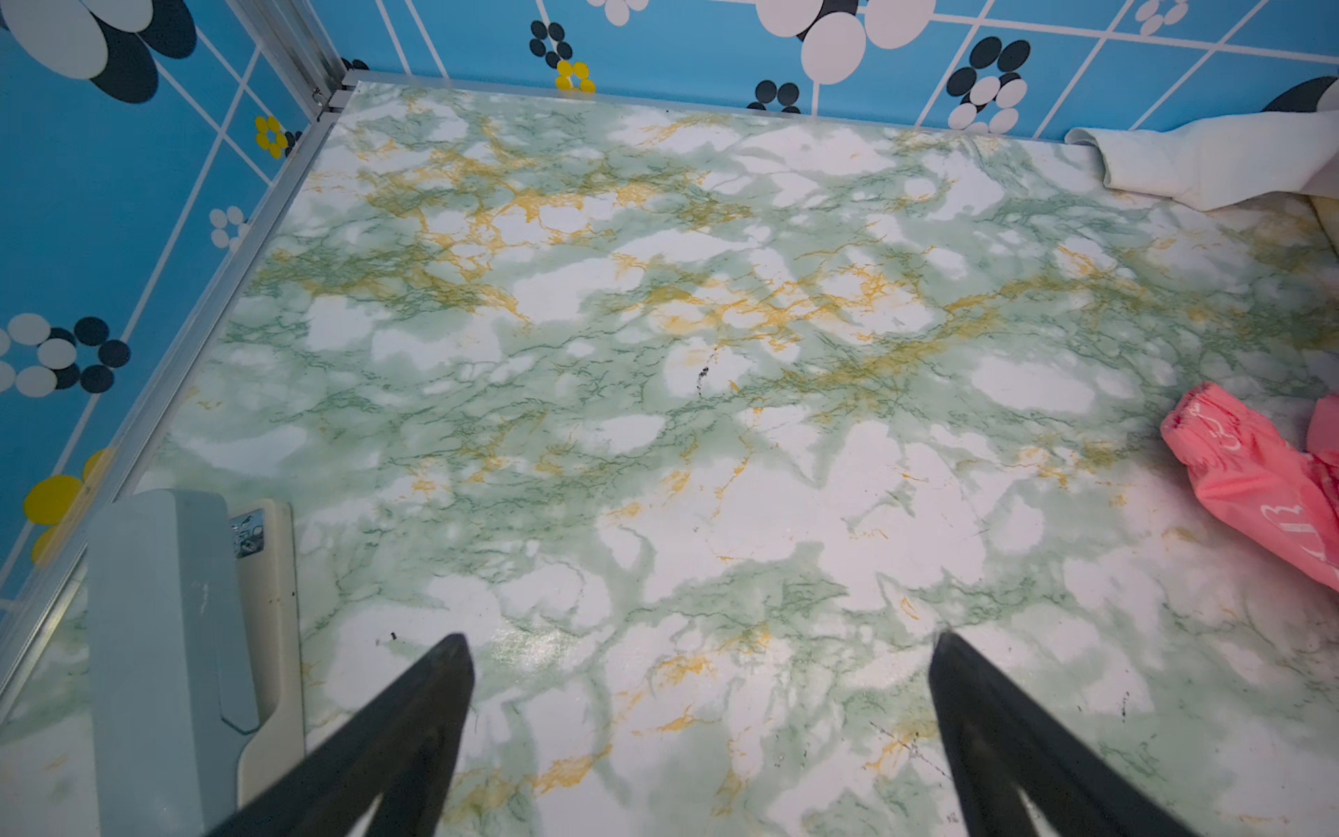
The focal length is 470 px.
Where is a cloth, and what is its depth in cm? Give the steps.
Pixel: (1220, 161)
Opposite edges: (1201, 120), (1208, 209)
Size in pixels = √((1208 - 1201)² + (209 - 120)²) = 89 px
Real size ≈ 8.3 cm
Depth = focal length × real size / size in pixels = 470 × 8.3 / 89 = 43.8 cm
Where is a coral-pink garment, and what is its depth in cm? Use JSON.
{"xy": [1234, 434], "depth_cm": 27.9}
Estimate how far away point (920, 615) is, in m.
0.259
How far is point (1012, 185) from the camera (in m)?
0.404
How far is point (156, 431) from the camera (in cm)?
27.7
